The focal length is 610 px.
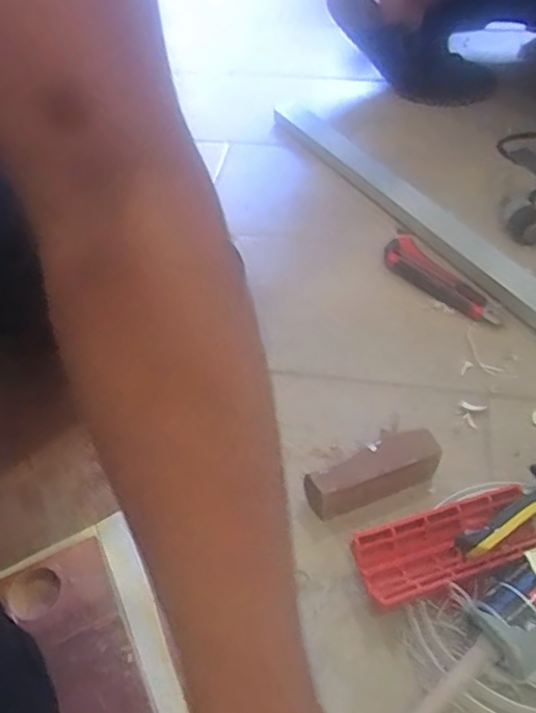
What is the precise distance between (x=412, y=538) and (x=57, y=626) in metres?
0.255

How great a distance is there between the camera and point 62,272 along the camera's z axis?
0.247 m

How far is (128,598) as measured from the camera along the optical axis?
0.453m

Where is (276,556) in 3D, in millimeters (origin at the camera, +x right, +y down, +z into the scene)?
(4, 78, 239)

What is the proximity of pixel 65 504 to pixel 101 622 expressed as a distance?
112mm

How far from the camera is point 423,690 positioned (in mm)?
407

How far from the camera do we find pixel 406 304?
25.51 inches

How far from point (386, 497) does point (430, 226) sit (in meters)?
0.326

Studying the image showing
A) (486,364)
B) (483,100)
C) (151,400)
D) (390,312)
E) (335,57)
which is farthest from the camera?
(335,57)

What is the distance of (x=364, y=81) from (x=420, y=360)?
54.8 cm

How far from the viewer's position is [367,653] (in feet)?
1.413

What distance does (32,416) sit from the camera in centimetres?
55.9

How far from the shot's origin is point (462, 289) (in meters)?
0.632

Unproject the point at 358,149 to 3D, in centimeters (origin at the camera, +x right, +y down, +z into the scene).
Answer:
(11.7, -26.5, 78.1)

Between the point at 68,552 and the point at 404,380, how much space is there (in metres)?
0.328

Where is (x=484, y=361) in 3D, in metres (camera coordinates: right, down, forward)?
(0.209, 0.005, 0.584)

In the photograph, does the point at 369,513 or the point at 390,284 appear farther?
the point at 390,284

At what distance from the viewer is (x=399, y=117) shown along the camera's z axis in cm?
91.4

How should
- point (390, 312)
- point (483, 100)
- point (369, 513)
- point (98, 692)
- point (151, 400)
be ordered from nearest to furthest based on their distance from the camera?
point (151, 400) → point (98, 692) → point (369, 513) → point (390, 312) → point (483, 100)

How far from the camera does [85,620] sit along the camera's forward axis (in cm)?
41.5

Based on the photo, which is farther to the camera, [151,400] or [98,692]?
[98,692]

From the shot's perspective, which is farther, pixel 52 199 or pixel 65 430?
pixel 65 430

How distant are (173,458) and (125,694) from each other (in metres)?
0.239
